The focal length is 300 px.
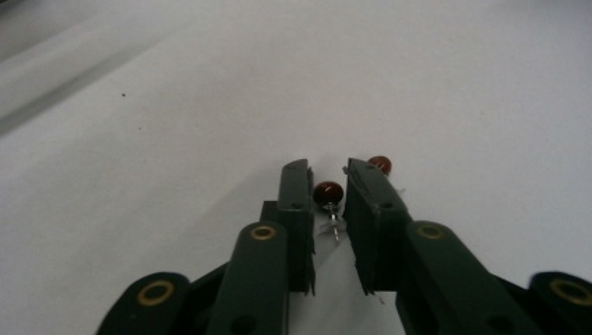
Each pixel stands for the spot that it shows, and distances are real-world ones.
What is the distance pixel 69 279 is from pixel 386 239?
3.93 inches

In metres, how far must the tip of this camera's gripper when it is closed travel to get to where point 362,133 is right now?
0.033

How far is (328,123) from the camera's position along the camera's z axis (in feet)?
0.427

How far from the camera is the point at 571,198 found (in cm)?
12.3

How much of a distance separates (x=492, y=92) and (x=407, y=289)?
0.394 ft

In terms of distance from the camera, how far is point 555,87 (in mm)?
149

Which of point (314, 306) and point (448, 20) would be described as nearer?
point (314, 306)

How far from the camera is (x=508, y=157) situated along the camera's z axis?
0.129 meters

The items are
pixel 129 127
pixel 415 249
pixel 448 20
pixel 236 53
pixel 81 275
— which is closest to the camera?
pixel 415 249

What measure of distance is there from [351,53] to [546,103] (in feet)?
0.316

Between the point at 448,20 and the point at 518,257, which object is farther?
the point at 448,20

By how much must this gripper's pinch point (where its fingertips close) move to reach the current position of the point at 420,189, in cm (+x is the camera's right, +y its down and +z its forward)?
(4.0, 0.1, 0.6)

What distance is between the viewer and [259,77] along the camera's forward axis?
0.139 meters

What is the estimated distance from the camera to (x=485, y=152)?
0.424 feet

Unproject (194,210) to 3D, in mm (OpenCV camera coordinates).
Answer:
(-37, 15, 110)

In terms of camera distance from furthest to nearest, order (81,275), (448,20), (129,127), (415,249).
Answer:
(448,20)
(129,127)
(81,275)
(415,249)

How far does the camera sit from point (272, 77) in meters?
0.139

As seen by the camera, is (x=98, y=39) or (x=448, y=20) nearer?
(x=98, y=39)

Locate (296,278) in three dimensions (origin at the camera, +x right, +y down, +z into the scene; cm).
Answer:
(0.0, 2.7, 7.5)

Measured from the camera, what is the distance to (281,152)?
0.123 m

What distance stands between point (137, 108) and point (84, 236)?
0.179ft

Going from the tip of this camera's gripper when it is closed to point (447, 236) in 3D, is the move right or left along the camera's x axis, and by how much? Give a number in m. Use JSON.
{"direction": "right", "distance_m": 0.024}

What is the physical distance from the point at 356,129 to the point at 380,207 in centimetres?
6.3

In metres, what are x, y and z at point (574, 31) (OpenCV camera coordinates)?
(0.155, -0.076, 0.168)

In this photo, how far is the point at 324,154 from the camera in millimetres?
124

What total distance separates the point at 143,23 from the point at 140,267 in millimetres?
118

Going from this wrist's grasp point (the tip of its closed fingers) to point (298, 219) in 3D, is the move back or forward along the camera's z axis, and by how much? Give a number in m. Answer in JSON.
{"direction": "back", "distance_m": 0.040}
